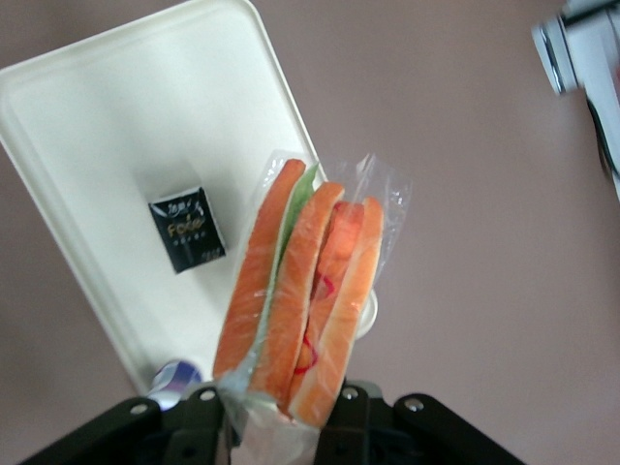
- Which sits closer to the frame's left border: the sandwich or the blue-capped cup?
- the blue-capped cup
- Which wording, closer to or farther from, turns 'the blue-capped cup is ___ the lens than the sandwich' into a correct statement?
- farther from
- Drag the blue-capped cup horizontally toward the nearest side edge of the frame. Which of its sides is at the back, right or left?
- right
- Would light from a torch held at the sandwich have to travel right or left across the picture to reach the black packet at (187, 230)?
- left
- If the blue-capped cup were picked up and set down right beside the sandwich, would it have moved mostly toward the camera or away from the camera?
- toward the camera
